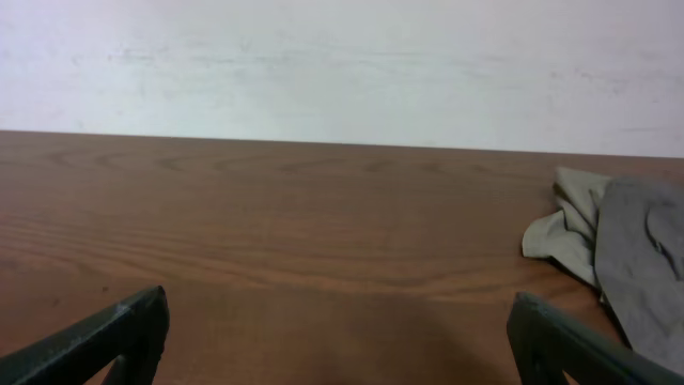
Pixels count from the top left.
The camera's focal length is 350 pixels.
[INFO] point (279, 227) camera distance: 40.1 cm
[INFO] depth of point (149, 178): 50.0 cm
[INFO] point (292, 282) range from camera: 32.8 cm
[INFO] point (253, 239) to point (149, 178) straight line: 22.7 cm
